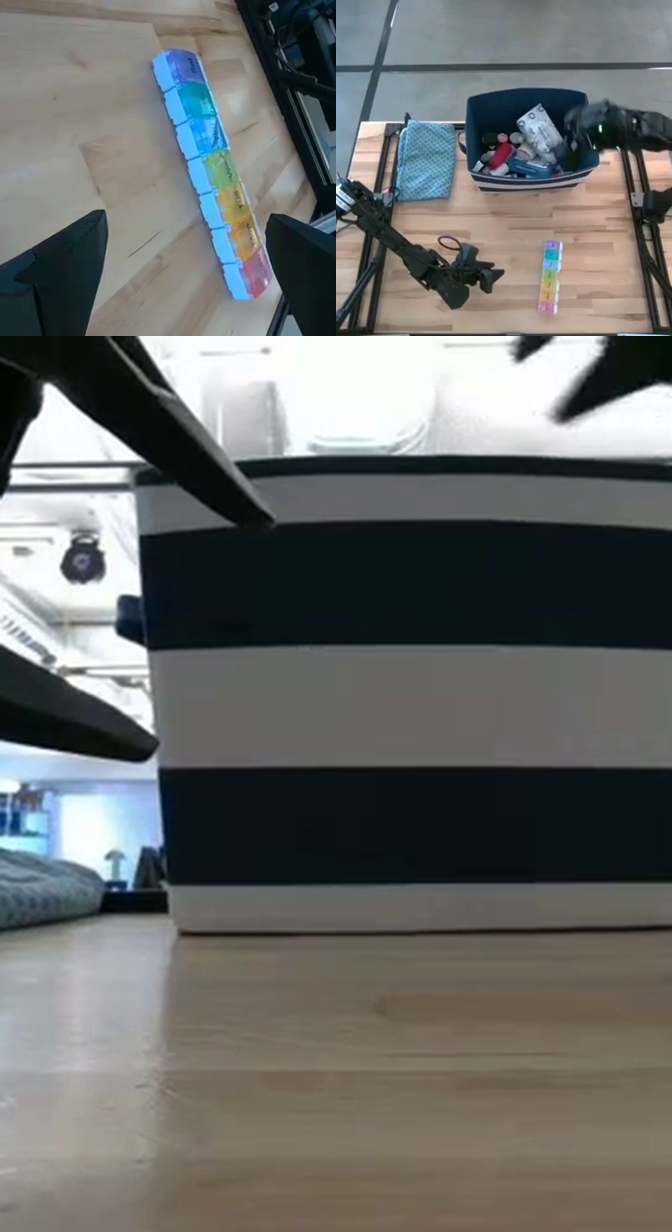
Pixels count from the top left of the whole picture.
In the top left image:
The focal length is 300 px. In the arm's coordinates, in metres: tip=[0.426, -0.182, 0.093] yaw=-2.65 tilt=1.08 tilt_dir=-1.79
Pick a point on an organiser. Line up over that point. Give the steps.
Organiser: pixel (214, 168)
Where the gripper would land: (53, 245)
Offset right in the picture ≈ 0.125 m
Offset up in the picture ≈ 0.075 m
Picture right, in the arm's axes = (cos(yaw), sin(yaw)) = (cos(-2.65), sin(-2.65)) = (-0.882, -0.472)
Picture up, in the arm's axes = (-sin(yaw), cos(yaw)) = (0.472, -0.882)
Move = offset right · picture right + offset up · picture up = 0.125 · (-0.882, -0.472) + 0.075 · (0.472, -0.882) = (-0.075, -0.125) m
Target = tip + move = (0.426, -0.182) + (-0.075, -0.125) = (0.351, -0.307) m
Length of the move = √((-0.075)² + (-0.125)²) = 0.146 m
Lined up before moving (within 0.02 m)? 0.146 ≥ 0.02, so no
